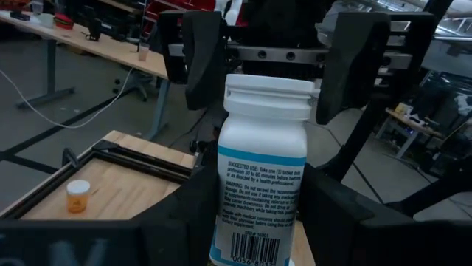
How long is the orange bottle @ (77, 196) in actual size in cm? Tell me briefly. 7.9 cm end to end.
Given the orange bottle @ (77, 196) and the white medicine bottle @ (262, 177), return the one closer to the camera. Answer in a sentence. The white medicine bottle is nearer the lens.
